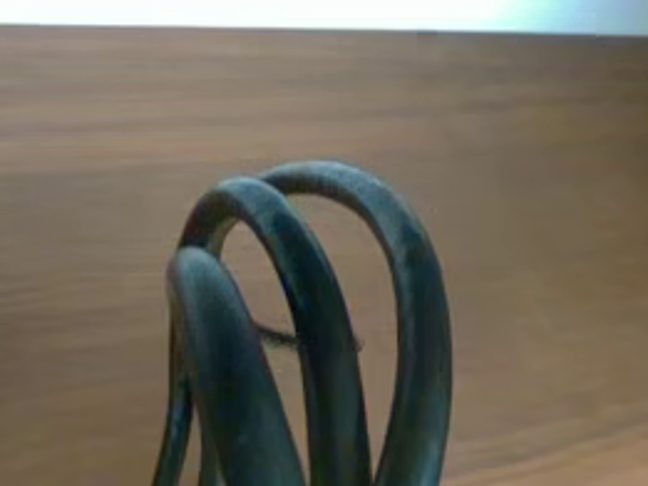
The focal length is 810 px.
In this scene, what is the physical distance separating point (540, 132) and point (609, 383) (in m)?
0.26

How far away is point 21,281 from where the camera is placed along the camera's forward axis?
17.93 inches

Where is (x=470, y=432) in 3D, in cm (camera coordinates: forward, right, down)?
(47.2, 8.8, 11.4)

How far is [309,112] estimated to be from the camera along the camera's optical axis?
0.63 meters

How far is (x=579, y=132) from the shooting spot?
72.4cm

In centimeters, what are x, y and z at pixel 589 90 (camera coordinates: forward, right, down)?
(78.0, 25.6, -14.5)

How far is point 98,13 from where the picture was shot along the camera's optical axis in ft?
2.04

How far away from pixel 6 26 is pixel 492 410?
430 mm

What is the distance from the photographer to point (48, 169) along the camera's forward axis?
516 millimetres

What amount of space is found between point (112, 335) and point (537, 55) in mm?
527

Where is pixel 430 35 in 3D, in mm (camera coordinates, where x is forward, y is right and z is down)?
(757, 99, -188)

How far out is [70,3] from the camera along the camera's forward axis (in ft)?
1.99

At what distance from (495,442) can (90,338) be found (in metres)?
0.24

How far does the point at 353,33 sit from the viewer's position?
0.72 meters

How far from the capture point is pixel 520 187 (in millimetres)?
645

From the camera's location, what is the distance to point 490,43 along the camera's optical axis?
0.78 m
